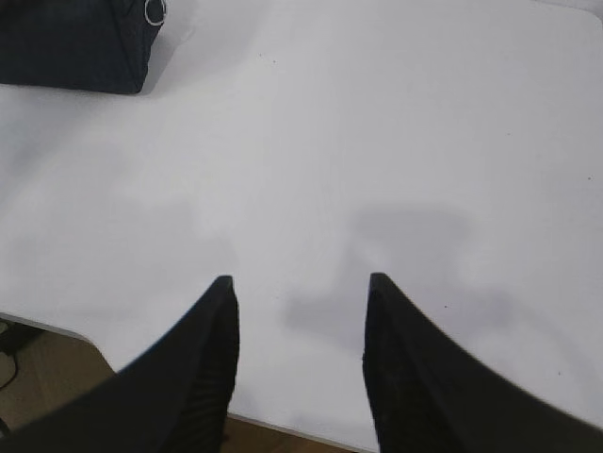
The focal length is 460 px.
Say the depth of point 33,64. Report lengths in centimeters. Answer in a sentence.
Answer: The depth of point 33,64 is 45.7 centimeters.
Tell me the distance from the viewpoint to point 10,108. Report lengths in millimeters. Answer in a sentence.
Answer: The distance between the lens and point 10,108 is 467 millimeters.
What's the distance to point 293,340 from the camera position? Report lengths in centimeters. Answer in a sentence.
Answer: Seen from the camera, point 293,340 lies at a depth of 35.1 centimeters.
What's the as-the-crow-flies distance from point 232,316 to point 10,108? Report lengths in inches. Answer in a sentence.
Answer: distance from point 232,316 to point 10,108 is roughly 18.6 inches
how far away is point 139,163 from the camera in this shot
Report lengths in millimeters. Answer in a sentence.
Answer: The depth of point 139,163 is 438 millimeters.
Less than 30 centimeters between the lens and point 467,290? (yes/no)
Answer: no
